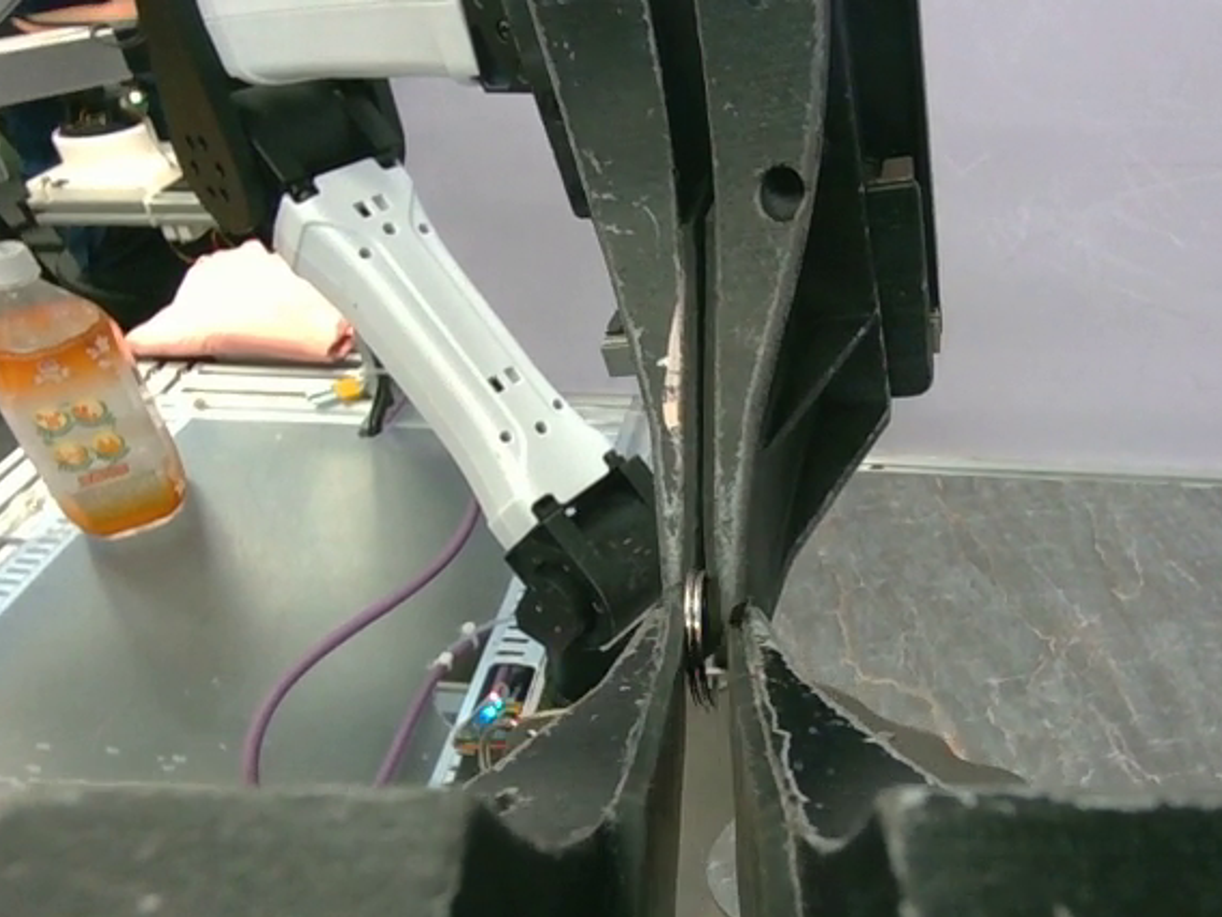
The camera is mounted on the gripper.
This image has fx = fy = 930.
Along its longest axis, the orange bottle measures 20.2cm.
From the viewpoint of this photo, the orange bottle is 59.2cm away.
